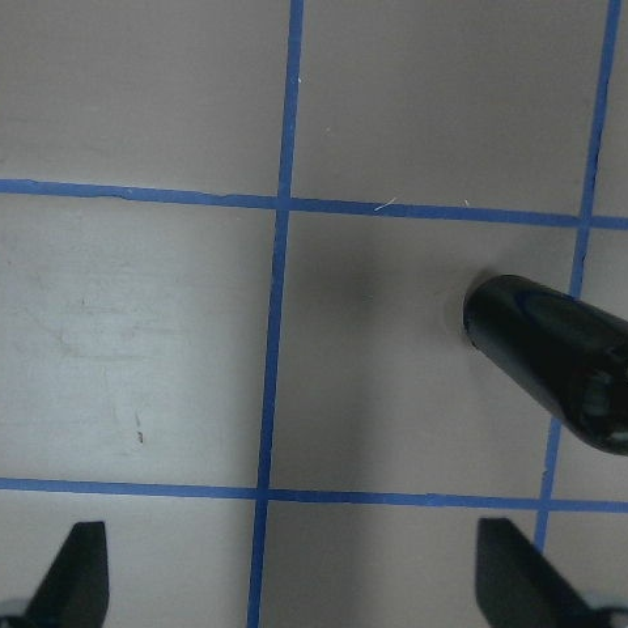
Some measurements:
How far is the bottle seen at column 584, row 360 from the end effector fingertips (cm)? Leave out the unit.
24.3
